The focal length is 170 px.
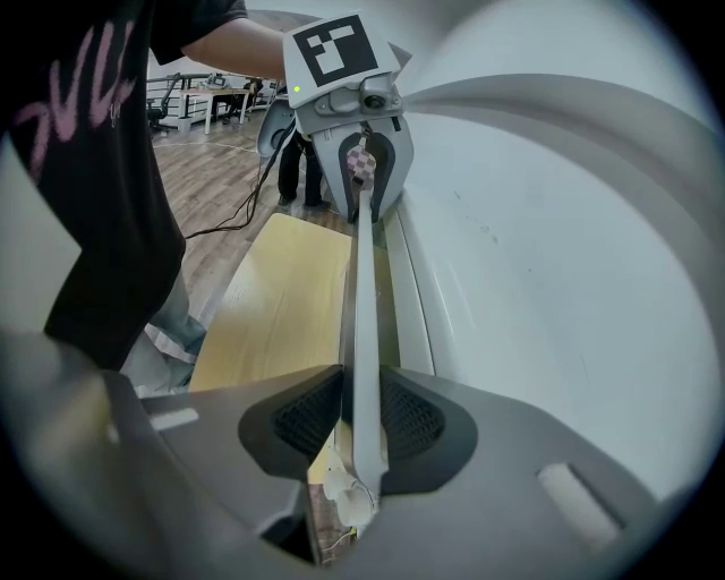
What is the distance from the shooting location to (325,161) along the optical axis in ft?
0.481

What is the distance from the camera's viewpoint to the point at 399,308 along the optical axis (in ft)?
0.465

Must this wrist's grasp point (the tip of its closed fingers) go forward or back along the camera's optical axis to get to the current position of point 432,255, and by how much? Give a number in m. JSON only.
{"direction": "forward", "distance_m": 0.025}

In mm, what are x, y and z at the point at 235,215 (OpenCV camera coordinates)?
(-1123, -603, 1245)

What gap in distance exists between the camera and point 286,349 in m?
0.286

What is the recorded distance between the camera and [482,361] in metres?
0.102

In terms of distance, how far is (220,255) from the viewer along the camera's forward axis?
3.296ft

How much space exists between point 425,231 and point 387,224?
5.3 cm

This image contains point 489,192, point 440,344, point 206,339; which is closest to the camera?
point 440,344

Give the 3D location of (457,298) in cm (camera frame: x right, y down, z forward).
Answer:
(6.5, 1.0, 11.0)

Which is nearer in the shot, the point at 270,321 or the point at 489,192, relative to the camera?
the point at 270,321

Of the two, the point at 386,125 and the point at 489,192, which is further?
the point at 489,192

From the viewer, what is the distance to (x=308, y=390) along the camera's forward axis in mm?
71

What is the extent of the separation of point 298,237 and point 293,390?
1.491ft

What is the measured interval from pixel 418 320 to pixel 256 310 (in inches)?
11.96

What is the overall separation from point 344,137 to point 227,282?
1.184m

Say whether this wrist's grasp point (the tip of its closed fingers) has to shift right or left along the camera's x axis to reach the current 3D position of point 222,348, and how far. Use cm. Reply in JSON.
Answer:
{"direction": "left", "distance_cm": 23.2}

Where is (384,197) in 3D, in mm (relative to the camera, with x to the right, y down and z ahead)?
(23, -92, 170)

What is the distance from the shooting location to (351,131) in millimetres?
131

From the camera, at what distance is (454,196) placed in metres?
0.648

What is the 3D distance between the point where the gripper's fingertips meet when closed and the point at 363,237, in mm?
101

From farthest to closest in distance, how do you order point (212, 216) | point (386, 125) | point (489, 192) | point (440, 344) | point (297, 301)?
point (212, 216), point (489, 192), point (297, 301), point (386, 125), point (440, 344)

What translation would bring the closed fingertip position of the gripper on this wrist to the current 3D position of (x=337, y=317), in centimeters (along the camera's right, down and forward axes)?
(-5.0, 2.0, 26.1)

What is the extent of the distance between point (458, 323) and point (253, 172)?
2560 mm

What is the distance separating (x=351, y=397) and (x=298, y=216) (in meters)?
1.784

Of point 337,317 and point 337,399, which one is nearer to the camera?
point 337,399

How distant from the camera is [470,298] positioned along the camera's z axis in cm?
12.0
